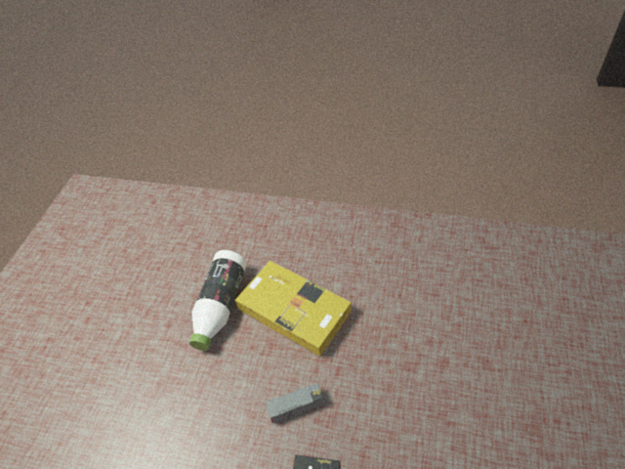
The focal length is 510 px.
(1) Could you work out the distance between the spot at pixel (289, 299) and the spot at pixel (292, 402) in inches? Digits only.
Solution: 6
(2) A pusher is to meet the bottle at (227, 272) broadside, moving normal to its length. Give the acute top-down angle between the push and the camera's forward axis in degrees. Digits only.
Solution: 79
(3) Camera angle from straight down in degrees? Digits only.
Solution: 40
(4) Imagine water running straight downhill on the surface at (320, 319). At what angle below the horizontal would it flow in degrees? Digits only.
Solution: 0
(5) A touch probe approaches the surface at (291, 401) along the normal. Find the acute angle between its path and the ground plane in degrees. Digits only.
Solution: 90
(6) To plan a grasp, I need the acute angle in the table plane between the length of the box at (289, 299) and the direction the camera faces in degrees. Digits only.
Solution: 51
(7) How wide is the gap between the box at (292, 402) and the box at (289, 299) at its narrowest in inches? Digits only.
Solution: 2
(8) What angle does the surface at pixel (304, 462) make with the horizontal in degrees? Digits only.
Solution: 0
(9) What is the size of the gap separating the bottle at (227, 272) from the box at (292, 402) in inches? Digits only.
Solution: 5
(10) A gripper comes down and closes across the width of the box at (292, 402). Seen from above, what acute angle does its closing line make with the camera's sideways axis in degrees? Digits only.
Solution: 75
